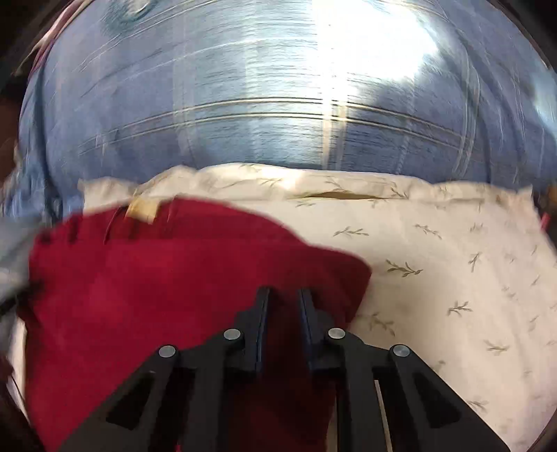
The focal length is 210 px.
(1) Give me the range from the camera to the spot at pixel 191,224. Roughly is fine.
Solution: 167 millimeters from the camera.
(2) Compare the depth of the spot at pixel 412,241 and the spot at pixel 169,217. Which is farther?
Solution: The spot at pixel 169,217 is further.
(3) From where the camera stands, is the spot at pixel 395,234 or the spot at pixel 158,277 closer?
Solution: The spot at pixel 158,277 is the nearer one.
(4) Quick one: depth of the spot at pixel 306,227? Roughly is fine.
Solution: Around 170 millimeters.
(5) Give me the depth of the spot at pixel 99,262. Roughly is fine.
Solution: About 138 millimeters from the camera.
